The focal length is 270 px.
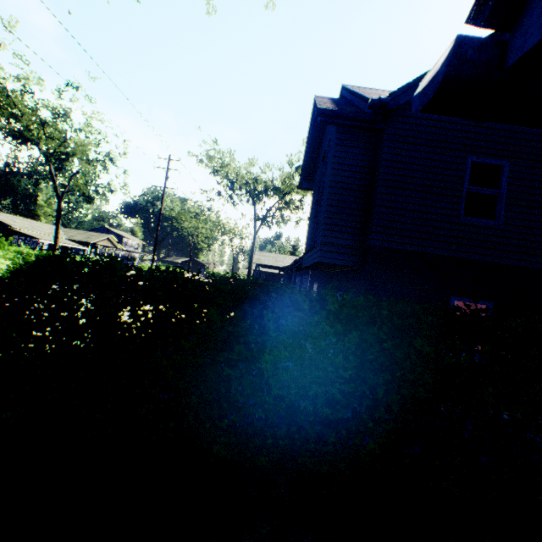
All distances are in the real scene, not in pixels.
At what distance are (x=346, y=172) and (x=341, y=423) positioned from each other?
243 inches

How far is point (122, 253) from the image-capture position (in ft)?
240

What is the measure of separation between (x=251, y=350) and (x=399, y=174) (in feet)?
19.5

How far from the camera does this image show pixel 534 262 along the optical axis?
6.64m

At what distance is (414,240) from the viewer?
6.68m

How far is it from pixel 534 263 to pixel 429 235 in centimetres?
264

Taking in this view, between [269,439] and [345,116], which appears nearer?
[269,439]

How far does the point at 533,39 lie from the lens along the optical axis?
72 cm

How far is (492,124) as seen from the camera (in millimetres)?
6773

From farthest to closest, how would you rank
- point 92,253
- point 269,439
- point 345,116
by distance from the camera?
point 92,253 > point 345,116 > point 269,439

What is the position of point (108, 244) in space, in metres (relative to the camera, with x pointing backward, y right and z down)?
(-54.41, -32.56, -5.36)

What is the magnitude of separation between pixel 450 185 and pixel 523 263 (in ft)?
8.52

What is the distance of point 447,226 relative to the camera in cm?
668

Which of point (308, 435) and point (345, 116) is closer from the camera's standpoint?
point (308, 435)

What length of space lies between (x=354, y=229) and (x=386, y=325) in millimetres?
4338

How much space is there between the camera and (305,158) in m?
10.9

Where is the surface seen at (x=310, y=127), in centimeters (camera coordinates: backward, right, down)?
(-1012, 147, -536)

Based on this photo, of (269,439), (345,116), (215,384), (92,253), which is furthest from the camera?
(92,253)

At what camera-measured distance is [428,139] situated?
6770 mm

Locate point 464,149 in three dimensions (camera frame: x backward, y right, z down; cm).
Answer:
(-675, 482, -303)

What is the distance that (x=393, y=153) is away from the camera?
6.76 meters

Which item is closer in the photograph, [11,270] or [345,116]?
[11,270]

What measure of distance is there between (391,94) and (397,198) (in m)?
2.37
